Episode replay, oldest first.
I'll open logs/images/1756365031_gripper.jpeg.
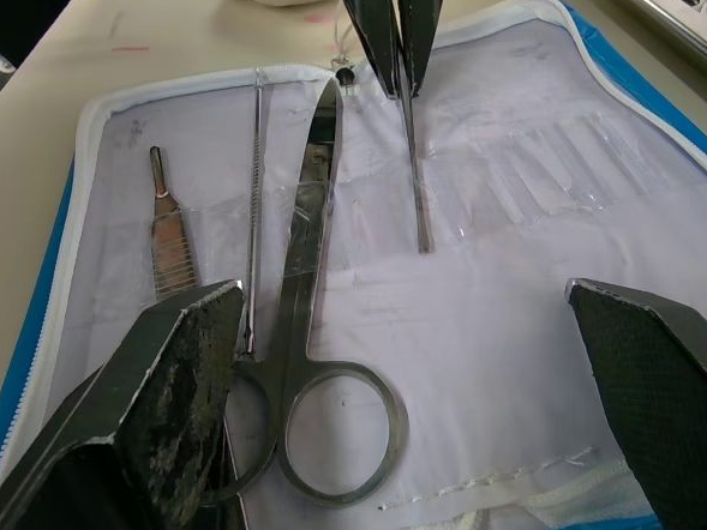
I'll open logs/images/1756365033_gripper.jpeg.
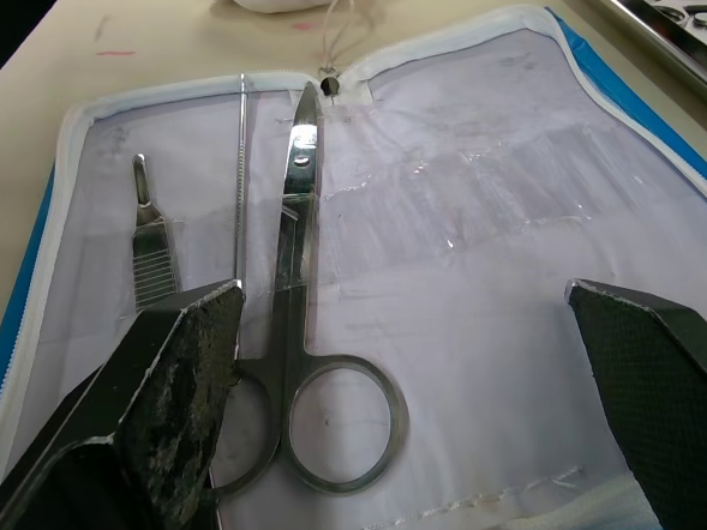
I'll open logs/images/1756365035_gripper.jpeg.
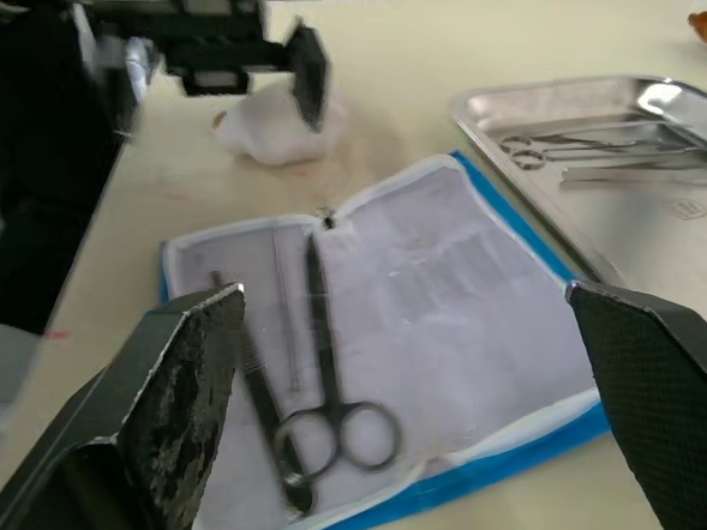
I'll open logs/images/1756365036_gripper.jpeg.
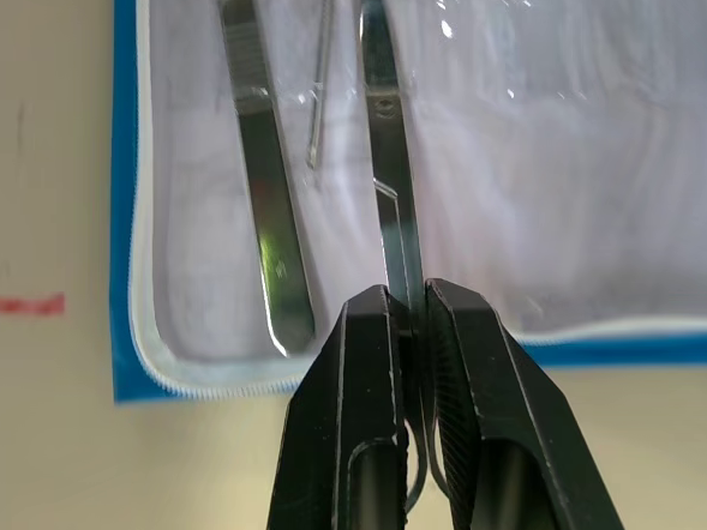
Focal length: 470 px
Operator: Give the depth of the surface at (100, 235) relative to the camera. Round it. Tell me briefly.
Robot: 12 cm from the camera.
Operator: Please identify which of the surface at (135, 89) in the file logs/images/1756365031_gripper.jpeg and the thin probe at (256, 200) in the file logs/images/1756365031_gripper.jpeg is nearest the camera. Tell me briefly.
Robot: The thin probe at (256, 200) in the file logs/images/1756365031_gripper.jpeg is nearer the lens.
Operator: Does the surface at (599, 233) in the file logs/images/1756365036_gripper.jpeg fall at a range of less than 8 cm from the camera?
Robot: No
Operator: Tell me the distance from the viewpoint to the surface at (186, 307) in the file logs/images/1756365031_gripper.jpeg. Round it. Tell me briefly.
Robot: Close to 7 cm.
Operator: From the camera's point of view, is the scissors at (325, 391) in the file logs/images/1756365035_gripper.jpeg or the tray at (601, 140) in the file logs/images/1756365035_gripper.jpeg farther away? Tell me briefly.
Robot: Farther: the tray
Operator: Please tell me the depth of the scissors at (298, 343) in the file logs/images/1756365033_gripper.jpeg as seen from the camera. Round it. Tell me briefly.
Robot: Looks like 10 cm.
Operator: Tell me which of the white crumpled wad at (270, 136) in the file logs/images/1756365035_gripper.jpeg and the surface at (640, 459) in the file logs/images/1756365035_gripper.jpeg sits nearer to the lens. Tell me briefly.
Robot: That would be the surface at (640, 459) in the file logs/images/1756365035_gripper.jpeg.
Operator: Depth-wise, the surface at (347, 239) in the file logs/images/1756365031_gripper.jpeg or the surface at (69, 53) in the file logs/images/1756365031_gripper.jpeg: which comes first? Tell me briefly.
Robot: Closer: the surface at (347, 239) in the file logs/images/1756365031_gripper.jpeg
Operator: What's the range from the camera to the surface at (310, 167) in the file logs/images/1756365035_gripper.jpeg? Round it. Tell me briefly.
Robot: The surface at (310, 167) in the file logs/images/1756365035_gripper.jpeg sits about 31 cm away.
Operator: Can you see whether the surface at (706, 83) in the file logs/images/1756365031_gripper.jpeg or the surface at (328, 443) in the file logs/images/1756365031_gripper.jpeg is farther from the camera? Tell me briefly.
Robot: The surface at (706, 83) in the file logs/images/1756365031_gripper.jpeg is deeper.
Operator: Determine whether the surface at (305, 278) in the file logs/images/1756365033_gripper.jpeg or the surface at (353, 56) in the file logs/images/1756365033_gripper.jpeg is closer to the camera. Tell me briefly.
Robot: Pretty sure it's the surface at (305, 278) in the file logs/images/1756365033_gripper.jpeg.
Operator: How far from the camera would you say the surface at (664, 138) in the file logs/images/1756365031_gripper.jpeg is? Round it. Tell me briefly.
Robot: The depth is 12 cm.
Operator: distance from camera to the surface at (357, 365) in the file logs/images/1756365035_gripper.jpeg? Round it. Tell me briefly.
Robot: Around 19 cm.
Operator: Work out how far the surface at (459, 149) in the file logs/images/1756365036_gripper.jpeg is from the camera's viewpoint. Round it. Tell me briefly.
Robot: 13 cm from the camera.
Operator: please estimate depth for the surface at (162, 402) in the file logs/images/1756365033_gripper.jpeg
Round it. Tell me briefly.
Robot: About 6 cm from the camera.
